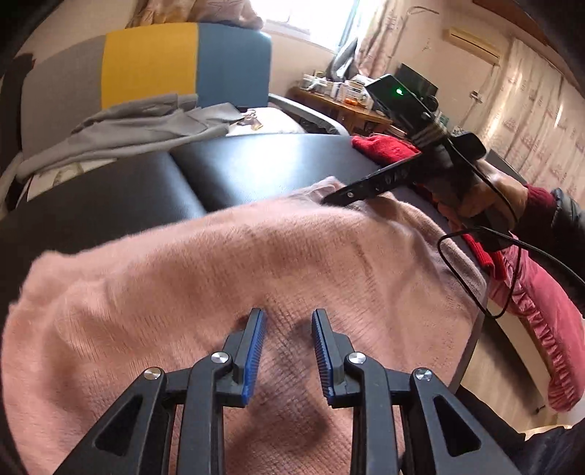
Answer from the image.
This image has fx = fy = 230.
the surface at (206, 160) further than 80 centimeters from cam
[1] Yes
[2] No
[2]
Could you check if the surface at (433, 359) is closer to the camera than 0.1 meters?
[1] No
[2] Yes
[1]
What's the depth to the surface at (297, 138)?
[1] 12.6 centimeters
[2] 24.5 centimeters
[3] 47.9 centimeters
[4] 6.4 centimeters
[3]
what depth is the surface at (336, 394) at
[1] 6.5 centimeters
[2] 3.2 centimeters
[1]
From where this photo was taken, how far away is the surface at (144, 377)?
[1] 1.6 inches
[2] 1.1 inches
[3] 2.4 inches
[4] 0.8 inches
[3]
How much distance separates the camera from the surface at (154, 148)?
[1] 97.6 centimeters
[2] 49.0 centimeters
[2]
